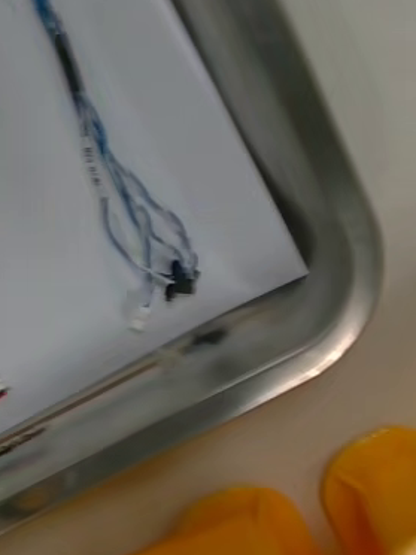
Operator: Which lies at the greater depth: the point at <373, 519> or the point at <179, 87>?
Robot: The point at <373, 519>.
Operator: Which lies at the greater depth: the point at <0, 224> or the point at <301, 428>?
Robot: The point at <301, 428>.
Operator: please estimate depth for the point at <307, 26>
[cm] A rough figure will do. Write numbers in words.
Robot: Twenty centimetres.
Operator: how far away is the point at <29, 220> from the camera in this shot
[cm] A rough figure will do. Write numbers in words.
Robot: Twenty centimetres.
